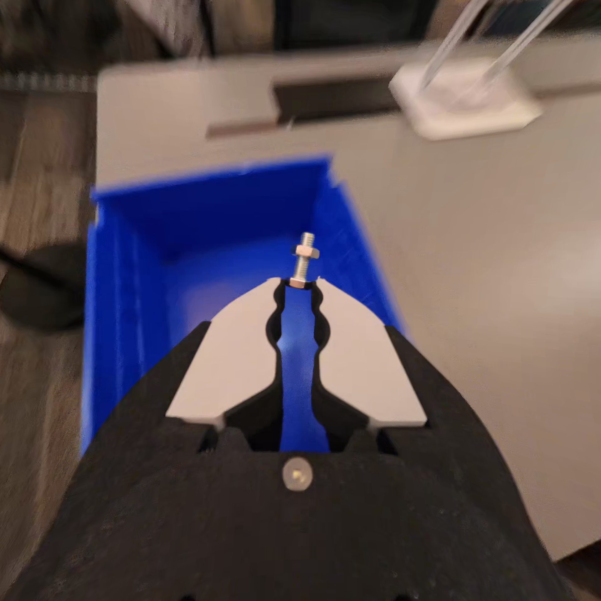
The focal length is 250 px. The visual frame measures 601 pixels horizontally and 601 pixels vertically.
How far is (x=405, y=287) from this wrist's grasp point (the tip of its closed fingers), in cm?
21.7

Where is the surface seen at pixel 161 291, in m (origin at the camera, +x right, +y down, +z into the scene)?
(-0.155, -0.010, 0.281)

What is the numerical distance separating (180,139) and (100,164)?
11.5 centimetres

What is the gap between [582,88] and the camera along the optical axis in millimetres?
494

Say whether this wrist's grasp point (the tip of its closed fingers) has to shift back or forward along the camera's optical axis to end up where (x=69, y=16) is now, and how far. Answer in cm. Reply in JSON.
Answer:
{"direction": "forward", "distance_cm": 153.2}

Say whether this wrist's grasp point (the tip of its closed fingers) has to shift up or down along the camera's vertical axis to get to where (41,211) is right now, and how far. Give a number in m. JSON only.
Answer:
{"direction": "up", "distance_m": 0.404}

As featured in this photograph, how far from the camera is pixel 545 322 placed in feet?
1.020

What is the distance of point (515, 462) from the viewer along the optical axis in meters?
0.252

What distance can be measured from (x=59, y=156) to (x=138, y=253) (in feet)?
5.424

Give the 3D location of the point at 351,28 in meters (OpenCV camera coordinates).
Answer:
(0.176, -0.943, 0.874)

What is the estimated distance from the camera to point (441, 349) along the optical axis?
0.290 metres

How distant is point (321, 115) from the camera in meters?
0.414

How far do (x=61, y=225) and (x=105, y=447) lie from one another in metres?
1.570

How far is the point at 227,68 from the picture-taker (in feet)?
1.443

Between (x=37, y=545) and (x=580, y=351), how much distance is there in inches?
55.16

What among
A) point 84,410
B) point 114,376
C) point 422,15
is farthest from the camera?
point 422,15

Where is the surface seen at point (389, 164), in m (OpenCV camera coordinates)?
(0.137, -0.208, 0.387)

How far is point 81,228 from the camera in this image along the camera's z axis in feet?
3.800

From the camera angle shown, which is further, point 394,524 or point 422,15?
point 422,15

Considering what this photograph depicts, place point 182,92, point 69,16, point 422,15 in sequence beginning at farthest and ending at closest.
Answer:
point 69,16 → point 422,15 → point 182,92

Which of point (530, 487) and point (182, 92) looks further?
point (182, 92)

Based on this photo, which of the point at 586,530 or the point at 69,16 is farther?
the point at 69,16

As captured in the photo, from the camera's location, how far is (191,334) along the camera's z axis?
0.088m

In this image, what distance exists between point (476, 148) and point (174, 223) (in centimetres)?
47.7

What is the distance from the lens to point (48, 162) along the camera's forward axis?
4.193ft

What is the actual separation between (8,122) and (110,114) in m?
1.738

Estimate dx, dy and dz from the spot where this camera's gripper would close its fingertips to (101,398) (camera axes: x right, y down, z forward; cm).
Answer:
(-12.7, 7.3, 1.8)
